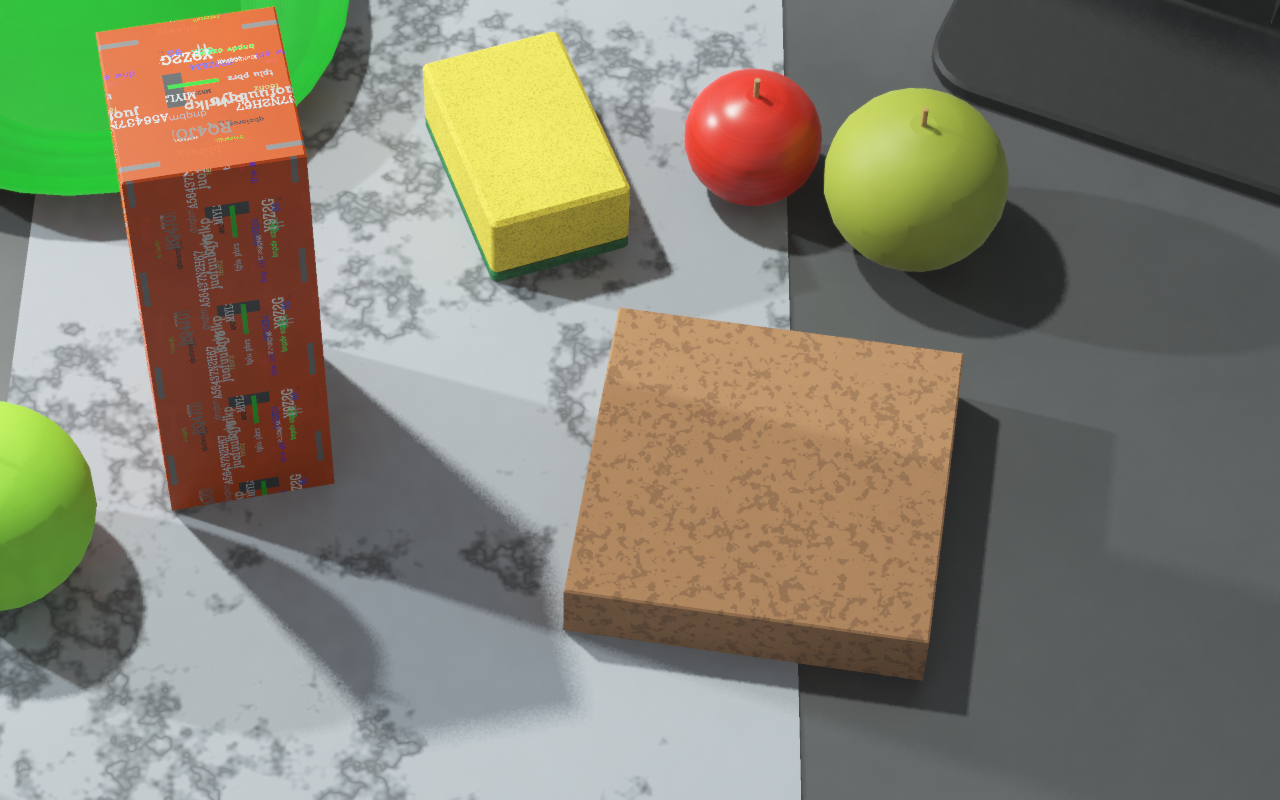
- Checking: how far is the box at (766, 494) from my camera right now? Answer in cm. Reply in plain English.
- It's roughly 141 cm from the lens.
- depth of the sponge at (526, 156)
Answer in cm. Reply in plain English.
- Looks like 149 cm.
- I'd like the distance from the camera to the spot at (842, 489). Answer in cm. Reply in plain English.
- 141 cm or so.
